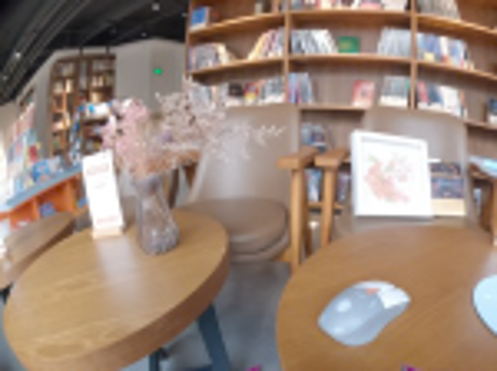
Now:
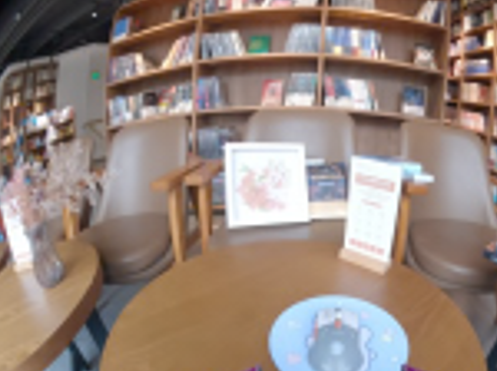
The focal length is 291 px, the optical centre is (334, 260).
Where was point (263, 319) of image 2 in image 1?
[460, 292]
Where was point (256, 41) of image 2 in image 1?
[345, 41]
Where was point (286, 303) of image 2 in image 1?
[473, 279]
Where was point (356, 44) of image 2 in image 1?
[445, 52]
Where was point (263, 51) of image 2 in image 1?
[354, 51]
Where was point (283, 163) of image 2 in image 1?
[407, 158]
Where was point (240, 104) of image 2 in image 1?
[330, 102]
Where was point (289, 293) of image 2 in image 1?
[470, 271]
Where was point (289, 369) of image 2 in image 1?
out of view
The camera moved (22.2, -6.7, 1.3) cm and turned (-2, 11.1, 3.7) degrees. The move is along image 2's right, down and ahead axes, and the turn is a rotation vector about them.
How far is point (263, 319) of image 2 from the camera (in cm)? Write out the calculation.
In image 1: (460, 292)
Lens distortion: too large to triangulate
Estimated depth ~ 43.6 cm
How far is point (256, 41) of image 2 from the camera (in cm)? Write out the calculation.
In image 1: (345, 41)
Lens distortion: too large to triangulate
Estimated depth ~ 156.5 cm
